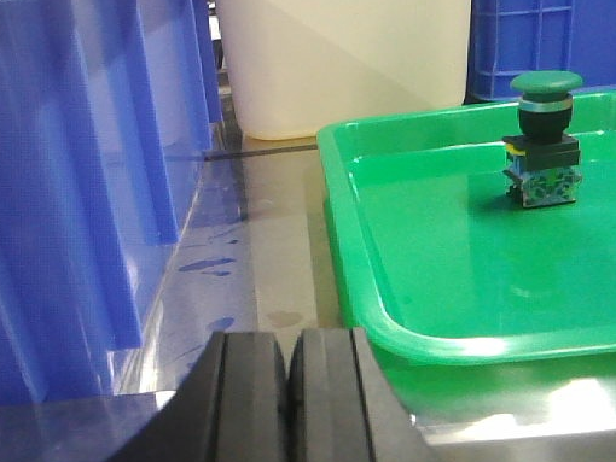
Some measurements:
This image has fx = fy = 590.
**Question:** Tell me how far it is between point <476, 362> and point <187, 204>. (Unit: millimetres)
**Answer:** 279 mm or so.

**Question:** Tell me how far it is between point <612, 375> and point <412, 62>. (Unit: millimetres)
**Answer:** 400 mm or so.

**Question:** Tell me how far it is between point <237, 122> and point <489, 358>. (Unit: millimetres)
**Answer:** 429 mm or so.

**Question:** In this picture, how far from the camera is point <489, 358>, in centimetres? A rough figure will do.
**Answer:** Approximately 20 cm.

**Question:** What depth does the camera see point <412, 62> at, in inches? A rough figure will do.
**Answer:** About 21 in.

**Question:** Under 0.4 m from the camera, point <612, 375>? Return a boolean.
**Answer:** true

